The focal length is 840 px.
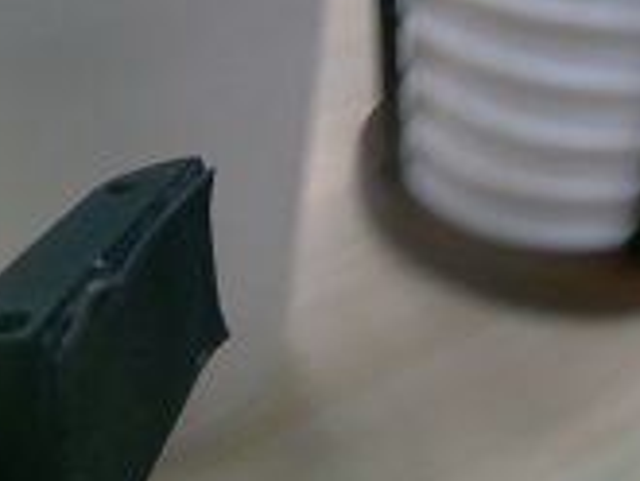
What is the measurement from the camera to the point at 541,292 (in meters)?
0.184

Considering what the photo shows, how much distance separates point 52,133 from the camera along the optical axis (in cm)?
11.7

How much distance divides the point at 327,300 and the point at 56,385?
0.415 feet

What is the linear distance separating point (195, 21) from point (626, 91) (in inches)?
3.62

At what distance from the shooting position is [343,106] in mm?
265

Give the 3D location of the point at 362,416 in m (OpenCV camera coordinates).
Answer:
(0.009, 0.034, 0.169)

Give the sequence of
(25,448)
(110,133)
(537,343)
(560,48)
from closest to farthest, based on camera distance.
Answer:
(25,448), (110,133), (560,48), (537,343)

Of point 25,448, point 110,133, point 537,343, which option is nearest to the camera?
point 25,448

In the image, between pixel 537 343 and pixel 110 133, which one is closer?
pixel 110 133

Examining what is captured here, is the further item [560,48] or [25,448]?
[560,48]

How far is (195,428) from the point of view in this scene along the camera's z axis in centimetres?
16.6

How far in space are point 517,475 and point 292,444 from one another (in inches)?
1.66

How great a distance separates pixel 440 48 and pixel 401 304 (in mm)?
58

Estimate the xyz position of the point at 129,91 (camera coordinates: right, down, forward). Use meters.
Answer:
(-0.025, -0.020, 0.116)

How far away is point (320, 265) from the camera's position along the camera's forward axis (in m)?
0.204

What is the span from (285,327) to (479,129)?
0.192 ft

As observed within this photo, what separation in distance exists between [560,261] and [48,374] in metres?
0.136

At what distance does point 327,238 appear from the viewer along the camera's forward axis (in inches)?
8.33

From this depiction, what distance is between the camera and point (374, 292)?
0.644 ft

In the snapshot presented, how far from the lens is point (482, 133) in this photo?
18.0 cm

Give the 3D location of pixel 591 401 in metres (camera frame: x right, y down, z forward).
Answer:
(0.056, 0.033, 0.170)

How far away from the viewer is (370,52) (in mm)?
296
